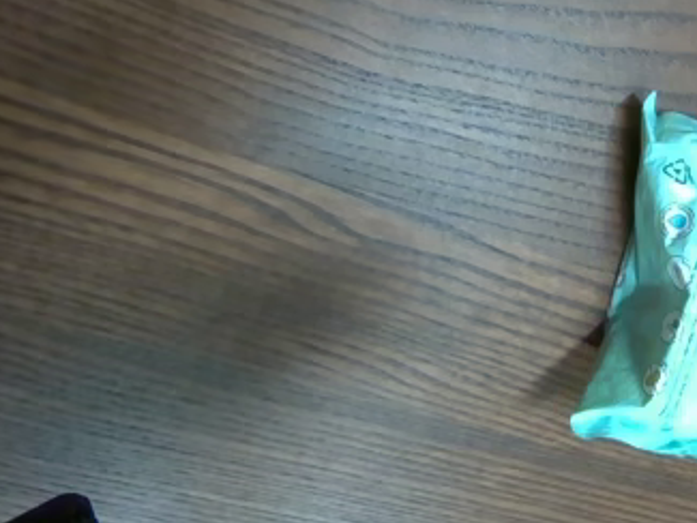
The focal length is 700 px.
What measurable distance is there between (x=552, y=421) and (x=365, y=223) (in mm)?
108

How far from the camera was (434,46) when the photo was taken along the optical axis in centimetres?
23.6

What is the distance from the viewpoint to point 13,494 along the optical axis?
0.25 meters

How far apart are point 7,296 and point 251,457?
0.316 feet

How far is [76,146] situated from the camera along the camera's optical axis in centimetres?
23.4

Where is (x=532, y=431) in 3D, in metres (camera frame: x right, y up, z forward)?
(0.073, -0.067, 0.266)

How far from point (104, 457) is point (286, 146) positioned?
4.91 inches

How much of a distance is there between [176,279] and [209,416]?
5.0 cm

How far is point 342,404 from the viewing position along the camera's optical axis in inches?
10.10

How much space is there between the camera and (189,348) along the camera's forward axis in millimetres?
248

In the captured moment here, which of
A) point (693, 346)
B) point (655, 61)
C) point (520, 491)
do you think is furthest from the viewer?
point (520, 491)

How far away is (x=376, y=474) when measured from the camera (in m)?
0.26

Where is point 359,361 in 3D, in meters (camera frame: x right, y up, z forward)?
(0.005, -0.036, 0.254)

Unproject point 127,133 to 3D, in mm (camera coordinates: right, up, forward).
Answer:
(-68, 40, 234)

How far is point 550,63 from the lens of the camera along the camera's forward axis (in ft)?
0.79

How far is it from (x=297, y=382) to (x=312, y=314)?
0.085ft

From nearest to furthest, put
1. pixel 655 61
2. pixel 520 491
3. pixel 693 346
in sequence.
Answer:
1. pixel 693 346
2. pixel 655 61
3. pixel 520 491

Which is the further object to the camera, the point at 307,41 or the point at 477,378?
the point at 477,378

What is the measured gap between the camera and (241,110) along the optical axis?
0.23 m

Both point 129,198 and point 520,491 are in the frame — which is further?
point 520,491

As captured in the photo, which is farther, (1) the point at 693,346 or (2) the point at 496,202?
(2) the point at 496,202

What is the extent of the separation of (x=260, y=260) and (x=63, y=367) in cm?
7.4

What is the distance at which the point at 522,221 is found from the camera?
250 mm
